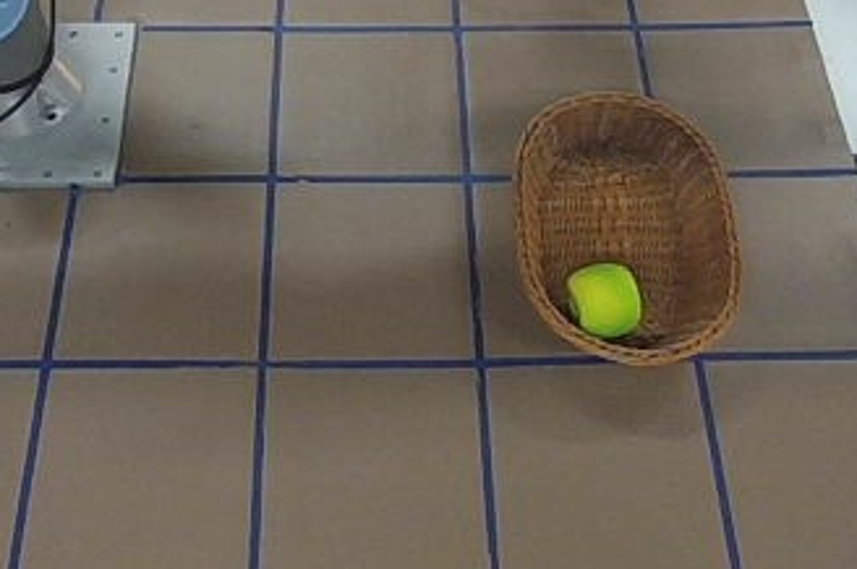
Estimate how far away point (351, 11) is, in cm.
131.5
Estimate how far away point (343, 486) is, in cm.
99.5
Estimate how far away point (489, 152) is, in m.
1.198
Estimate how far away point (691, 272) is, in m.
1.086
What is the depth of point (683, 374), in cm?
105.4
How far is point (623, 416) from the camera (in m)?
1.030
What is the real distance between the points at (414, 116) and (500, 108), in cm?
11.1
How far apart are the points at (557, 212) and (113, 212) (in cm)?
53.0
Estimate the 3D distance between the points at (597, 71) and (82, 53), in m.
0.672
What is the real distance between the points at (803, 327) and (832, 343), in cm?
3.3
